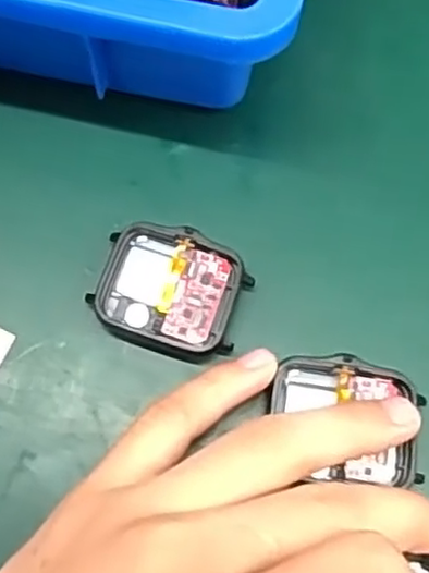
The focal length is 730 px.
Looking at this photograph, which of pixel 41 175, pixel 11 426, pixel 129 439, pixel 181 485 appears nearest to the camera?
pixel 181 485

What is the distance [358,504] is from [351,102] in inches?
5.75

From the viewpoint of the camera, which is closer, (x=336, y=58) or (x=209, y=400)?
(x=209, y=400)

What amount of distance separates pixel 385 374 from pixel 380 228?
5.2cm

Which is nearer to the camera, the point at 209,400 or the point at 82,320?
the point at 209,400

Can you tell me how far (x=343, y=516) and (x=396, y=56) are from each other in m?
0.171

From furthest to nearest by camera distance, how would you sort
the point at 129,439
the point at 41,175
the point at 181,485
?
the point at 41,175
the point at 129,439
the point at 181,485

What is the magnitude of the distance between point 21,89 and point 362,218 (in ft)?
0.448

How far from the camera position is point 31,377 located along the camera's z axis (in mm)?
236

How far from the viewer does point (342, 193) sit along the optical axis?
0.257m

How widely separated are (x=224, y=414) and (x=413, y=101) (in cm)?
13.4

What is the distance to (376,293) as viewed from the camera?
248 millimetres

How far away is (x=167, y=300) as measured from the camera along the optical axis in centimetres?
23.8

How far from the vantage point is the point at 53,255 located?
9.85 inches

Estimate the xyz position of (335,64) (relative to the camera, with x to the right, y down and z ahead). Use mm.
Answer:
(46, -84, 274)

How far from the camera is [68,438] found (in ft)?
0.752

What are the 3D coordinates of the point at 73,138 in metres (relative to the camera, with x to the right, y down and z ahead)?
(-0.053, -0.055, 0.265)

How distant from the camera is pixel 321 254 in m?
0.252

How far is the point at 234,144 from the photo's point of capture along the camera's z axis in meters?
0.265

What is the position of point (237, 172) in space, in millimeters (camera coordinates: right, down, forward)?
(8, -41, 261)

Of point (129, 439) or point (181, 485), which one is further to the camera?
point (129, 439)

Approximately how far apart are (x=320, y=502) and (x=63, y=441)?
8.4 centimetres

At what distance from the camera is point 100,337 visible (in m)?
0.240
